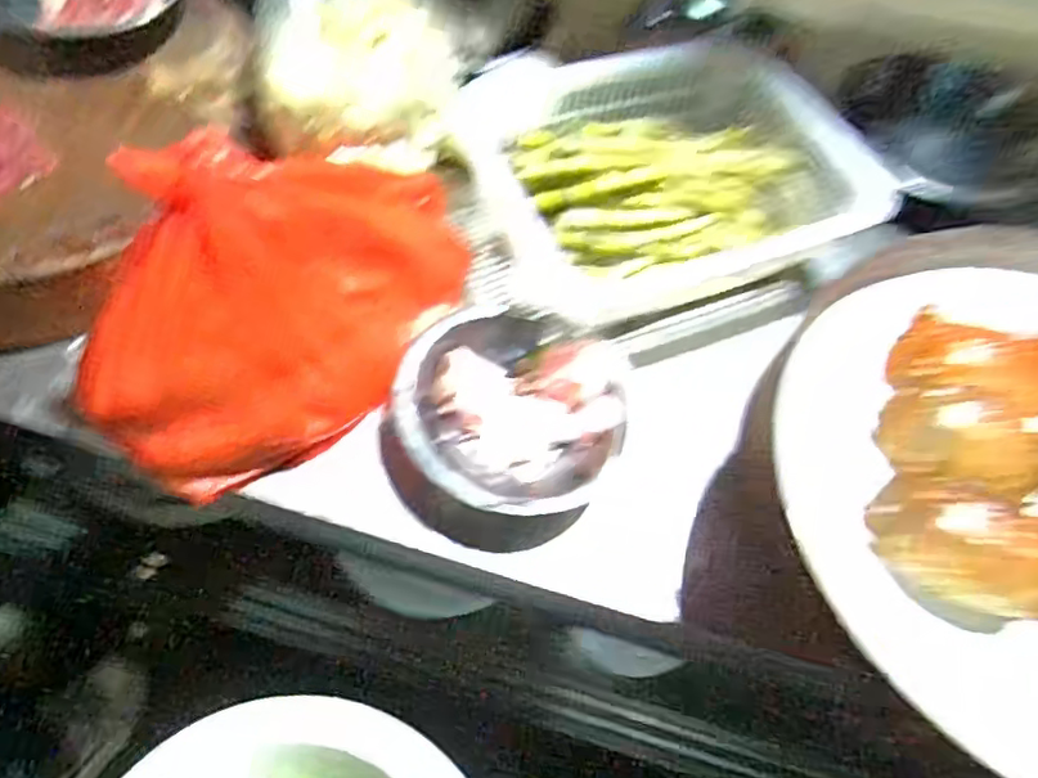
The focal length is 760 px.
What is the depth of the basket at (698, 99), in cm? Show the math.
Opposite edges: (470, 183), (901, 183)
Actual span ≈ 36.6 cm
Apparent span = 901 - 470 = 431 px
Depth = focal length · actual span / apparent span = 760 · 36.6 / 431 = 64.5 cm
